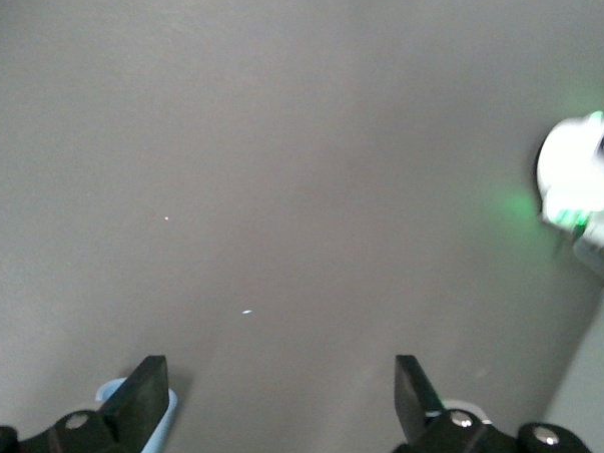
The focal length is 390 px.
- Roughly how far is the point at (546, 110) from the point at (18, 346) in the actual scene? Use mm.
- 800 millimetres
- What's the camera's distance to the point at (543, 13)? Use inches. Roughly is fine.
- 24 inches
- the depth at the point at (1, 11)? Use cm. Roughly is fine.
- 39 centimetres
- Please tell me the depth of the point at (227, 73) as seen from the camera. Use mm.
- 468 millimetres
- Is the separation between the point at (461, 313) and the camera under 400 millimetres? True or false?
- False
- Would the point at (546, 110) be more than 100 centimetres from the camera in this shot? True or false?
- False
